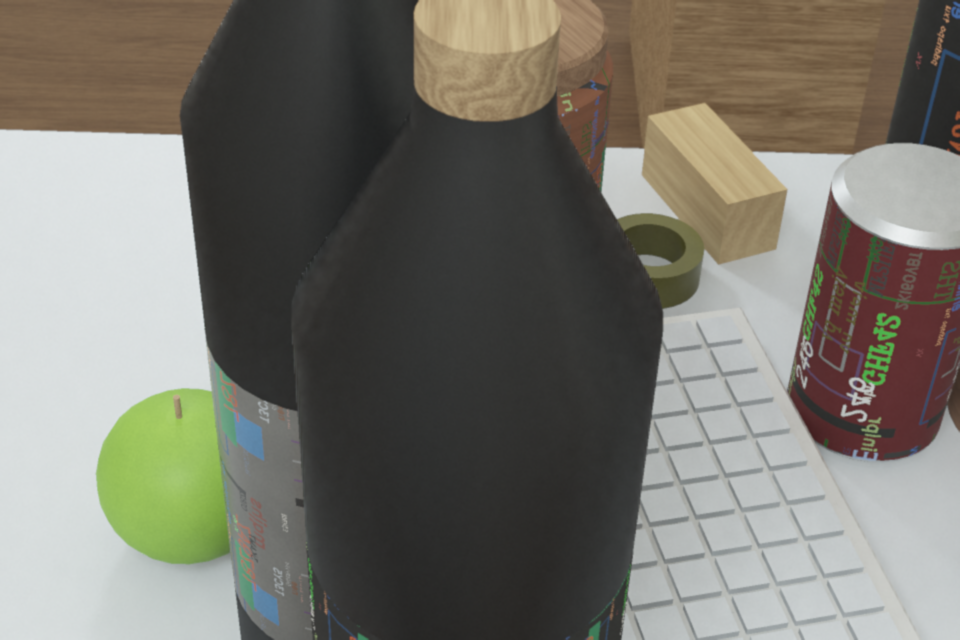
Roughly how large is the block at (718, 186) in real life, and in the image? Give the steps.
Real size: about 9.1 cm
Opposite edges: (656, 114), (772, 250)
Apparent size = sqrt((772 - 656)^2 + (250 - 114)^2) = 179 px
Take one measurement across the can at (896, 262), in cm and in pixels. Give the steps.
Real size: about 13.3 cm
Opposite edges: (855, 459), (922, 145)
Apparent size = sqrt((922 - 855)^2 + (459 - 145)^2) = 321 px
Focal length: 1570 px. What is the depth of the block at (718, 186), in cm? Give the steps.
Depth = focal length * real size / apparent size = 1570 * 9.1 / 179 = 79.8 cm
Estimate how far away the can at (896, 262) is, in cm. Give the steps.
Depth = focal length * real size / apparent size = 1570 * 13.3 / 321 = 65.0 cm
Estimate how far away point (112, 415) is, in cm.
67.1
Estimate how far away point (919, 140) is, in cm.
71.4
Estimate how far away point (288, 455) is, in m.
0.468
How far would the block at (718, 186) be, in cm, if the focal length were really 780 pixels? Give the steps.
Depth = focal length * real size / apparent size = 780 * 9.1 / 179 = 39.7 cm
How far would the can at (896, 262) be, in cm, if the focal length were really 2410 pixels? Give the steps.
Depth = focal length * real size / apparent size = 2410 * 13.3 / 321 = 99.9 cm
